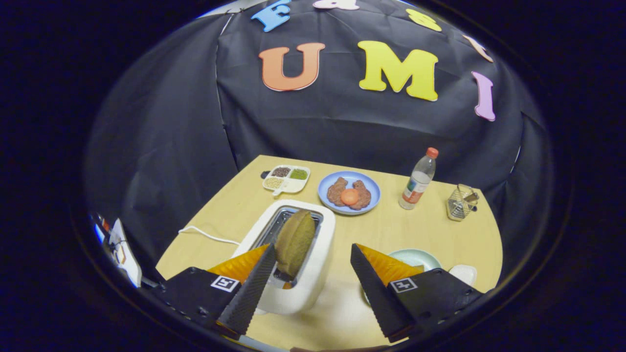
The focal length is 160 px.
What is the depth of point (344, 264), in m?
0.30
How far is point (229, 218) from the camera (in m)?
0.41
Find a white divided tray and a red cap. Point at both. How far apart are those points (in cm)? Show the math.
White divided tray: at (292, 186), depth ~ 51.9 cm
Red cap: at (432, 153), depth ~ 32.2 cm
Difference across the image ~ 39.4 cm
Depth difference = 51.9 - 32.2 = 19.7 cm
Total distance = sqrt(difference across the image**2 + depth difference**2) = sqrt(39.4**2 + 19.7**2) = 44.1 cm
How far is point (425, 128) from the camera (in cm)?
56.3
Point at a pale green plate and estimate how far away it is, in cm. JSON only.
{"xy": [415, 255], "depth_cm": 28.1}
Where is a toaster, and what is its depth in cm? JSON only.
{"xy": [293, 274], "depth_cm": 14.6}
